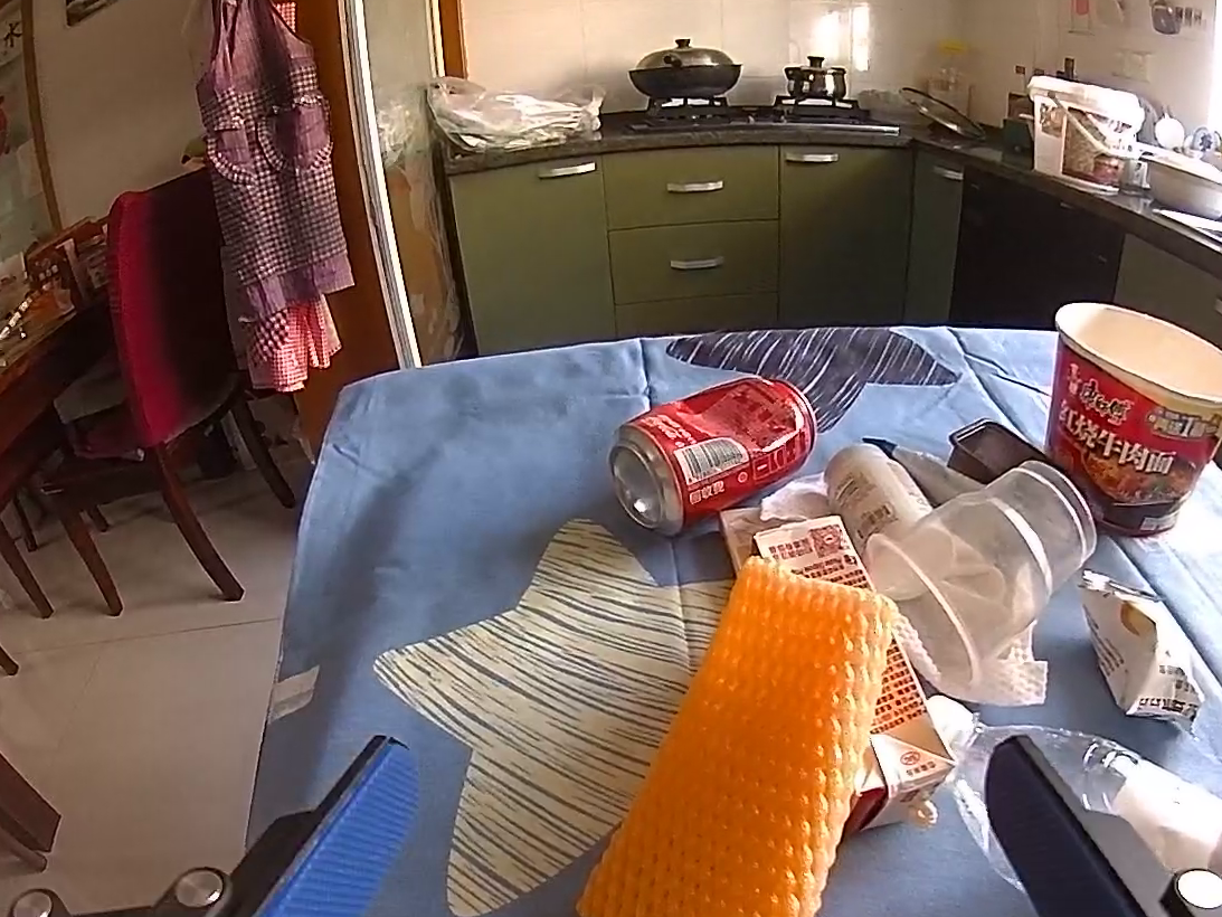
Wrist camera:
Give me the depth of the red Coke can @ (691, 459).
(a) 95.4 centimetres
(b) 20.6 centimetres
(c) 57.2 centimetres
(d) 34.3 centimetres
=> (d)
